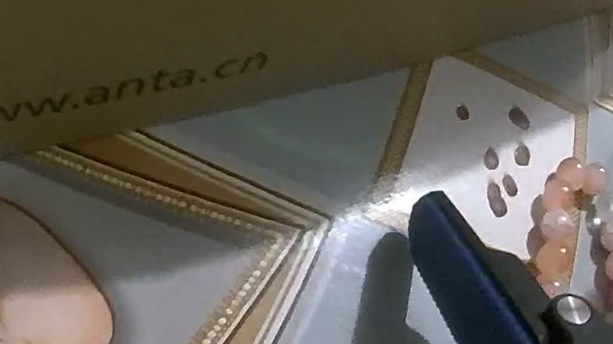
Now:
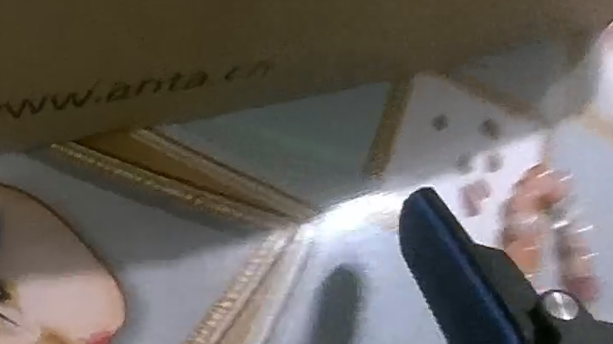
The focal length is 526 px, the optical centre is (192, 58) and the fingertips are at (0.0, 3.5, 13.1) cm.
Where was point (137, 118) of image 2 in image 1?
[124, 121]
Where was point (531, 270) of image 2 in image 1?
[562, 273]
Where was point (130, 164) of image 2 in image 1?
[119, 169]
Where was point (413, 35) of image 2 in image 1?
[425, 16]
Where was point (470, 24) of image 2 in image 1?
[490, 1]
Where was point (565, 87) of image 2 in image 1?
[598, 68]
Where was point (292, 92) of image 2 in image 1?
[294, 84]
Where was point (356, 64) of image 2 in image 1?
[365, 51]
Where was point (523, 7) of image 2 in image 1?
out of view
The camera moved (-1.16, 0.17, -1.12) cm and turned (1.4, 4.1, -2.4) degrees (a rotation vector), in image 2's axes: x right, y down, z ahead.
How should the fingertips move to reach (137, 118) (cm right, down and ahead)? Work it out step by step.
In image 1: (124, 121)
Lens distortion: small
With the camera's turn undone = (124, 121) rotated by (-1.4, -4.1, 2.4) degrees = (82, 131)
Parallax in x = 82 - 137 = -55 px
Pixels from centre = 82 - 192 = -110 px
Depth = (focal length · move right - pixels from centre · move ahead) / parallax = (526 · (-1.16) - (-110) · (-1.12)) / (-55) = (-610.16 - 123.2) / (-55) = -733.36 / (-55) = 13.3 cm
Right of the camera = (x - centre x) · depth / focal length = (137 - 192) · 13.3 / 526 = -1.4 cm
Down from the camera = (y - centre y) · depth / focal length = (118 - 58) · 13.3 / 526 = 1.5 cm
Offset = (right, down, depth) - fingertips = (-1.4, 1.5, 13.3) - (0.0, 3.5, 13.1) = (-1.4, -2.0, 0.2) cm
Between the fingers? maybe
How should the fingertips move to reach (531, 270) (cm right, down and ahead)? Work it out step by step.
In image 1: (562, 273)
Lens distortion: too large to triangulate
Estimated depth ≈ 12.6 cm
Right of the camera ≈ 10.3 cm
Down from the camera ≈ 6.5 cm
Offset = (right, down, depth) - fingertips = (10.3, 6.5, 12.6) - (0.0, 3.5, 13.1) = (10.3, 3.0, -0.5) cm
Between the fingers? no
